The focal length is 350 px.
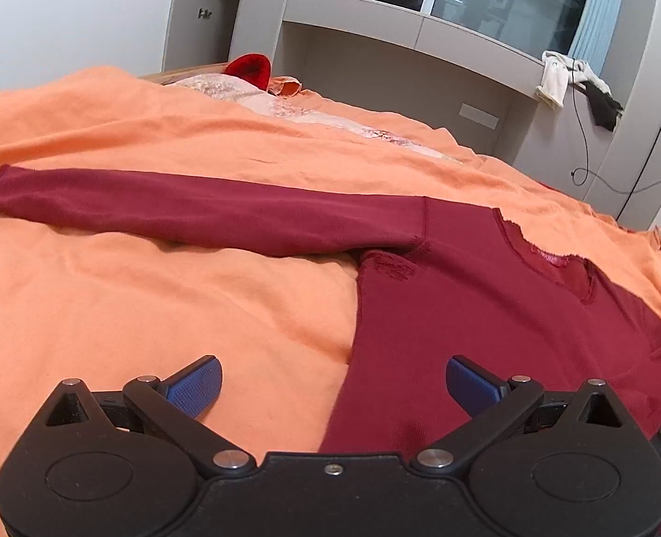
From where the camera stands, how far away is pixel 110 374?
0.439 feet

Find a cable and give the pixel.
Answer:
(604, 182)

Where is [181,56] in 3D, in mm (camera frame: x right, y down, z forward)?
(-852, -1202, 1562)

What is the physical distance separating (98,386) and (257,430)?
77 millimetres

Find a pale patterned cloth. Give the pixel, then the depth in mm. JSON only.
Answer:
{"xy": [246, 94], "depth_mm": 782}

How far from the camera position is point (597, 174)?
1.409m

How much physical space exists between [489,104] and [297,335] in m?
2.224

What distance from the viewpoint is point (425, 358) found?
206mm

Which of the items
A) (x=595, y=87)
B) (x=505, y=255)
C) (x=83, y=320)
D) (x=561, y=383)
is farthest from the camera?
(x=595, y=87)

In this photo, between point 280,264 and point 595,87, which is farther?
point 595,87

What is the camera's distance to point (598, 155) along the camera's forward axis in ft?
4.447

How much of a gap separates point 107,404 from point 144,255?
161 millimetres

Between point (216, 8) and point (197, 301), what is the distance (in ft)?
7.136

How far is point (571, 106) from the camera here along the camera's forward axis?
128.7 cm

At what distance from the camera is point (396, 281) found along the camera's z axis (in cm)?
27.4

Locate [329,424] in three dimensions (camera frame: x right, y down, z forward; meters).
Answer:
(-0.001, 0.072, 0.149)

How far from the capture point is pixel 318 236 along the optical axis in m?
0.284

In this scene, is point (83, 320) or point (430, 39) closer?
point (83, 320)

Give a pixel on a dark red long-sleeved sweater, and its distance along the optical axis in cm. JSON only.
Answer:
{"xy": [493, 308], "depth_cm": 27.6}

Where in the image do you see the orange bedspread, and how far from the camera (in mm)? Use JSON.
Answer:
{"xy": [144, 308], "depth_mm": 179}

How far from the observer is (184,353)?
0.537 feet

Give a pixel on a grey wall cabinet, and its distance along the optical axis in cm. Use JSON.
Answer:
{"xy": [423, 24], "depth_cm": 131.8}
